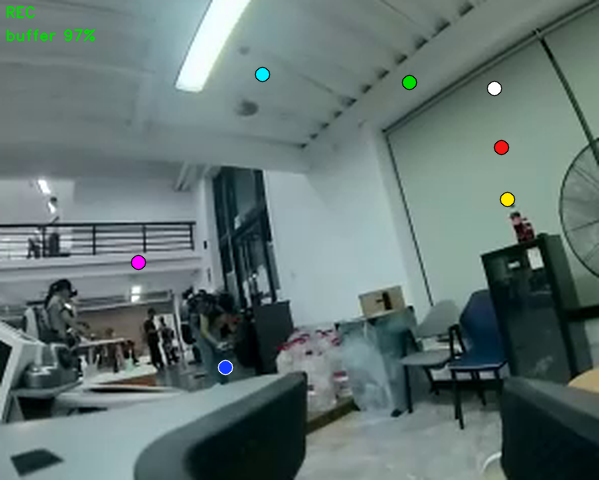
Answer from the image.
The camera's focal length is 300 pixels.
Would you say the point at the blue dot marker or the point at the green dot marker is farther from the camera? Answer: the point at the blue dot marker
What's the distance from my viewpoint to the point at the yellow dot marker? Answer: around 1.94 metres
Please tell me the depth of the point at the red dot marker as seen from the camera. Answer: around 1.95 metres
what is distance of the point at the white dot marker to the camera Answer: around 1.95 metres
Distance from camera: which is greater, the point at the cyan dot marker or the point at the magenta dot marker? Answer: the point at the magenta dot marker
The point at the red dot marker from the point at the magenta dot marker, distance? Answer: around 5.51 metres
